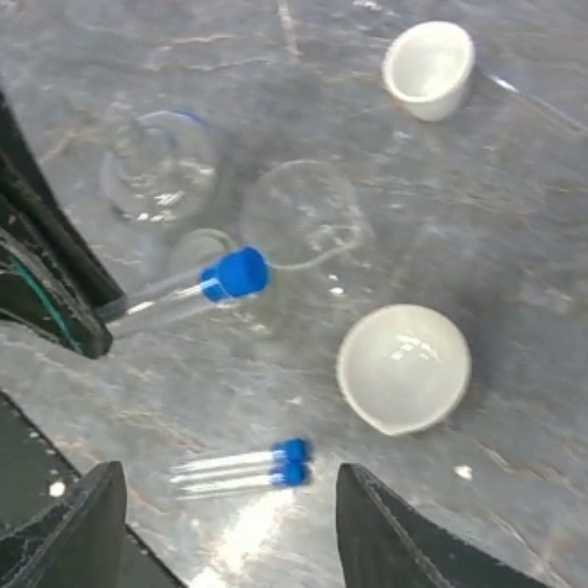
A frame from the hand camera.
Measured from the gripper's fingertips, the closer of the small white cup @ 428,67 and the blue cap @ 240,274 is the blue cap.
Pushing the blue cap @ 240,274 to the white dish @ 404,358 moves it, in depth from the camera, farther
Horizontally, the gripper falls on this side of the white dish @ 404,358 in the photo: left
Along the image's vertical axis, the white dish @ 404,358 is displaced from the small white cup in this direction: down.
